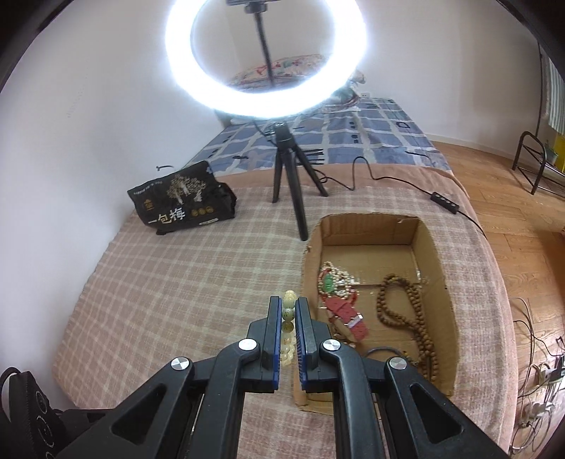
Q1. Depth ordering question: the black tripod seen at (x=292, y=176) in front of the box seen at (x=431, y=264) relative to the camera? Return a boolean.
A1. false

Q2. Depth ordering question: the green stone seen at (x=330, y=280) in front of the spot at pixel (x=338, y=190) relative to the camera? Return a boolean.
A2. true

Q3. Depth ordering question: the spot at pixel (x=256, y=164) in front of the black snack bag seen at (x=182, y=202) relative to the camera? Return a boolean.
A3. false

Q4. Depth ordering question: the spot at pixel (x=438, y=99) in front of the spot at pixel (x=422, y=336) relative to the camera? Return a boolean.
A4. false

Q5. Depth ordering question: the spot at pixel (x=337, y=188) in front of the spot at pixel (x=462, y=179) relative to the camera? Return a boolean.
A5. true

